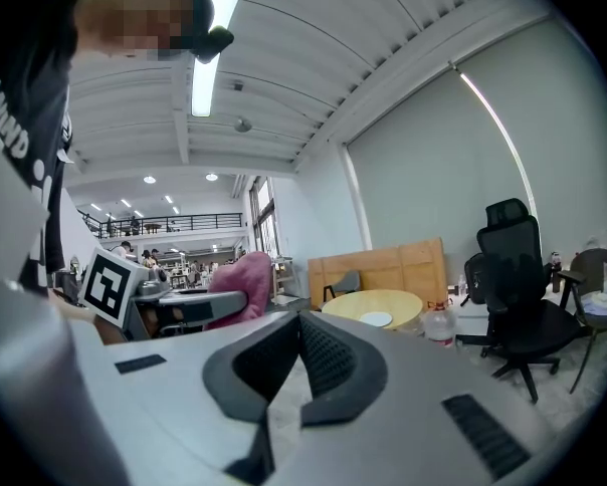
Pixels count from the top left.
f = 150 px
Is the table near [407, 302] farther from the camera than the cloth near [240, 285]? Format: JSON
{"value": true}

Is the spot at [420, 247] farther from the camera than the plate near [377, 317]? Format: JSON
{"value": true}

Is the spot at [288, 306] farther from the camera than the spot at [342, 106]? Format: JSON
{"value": true}

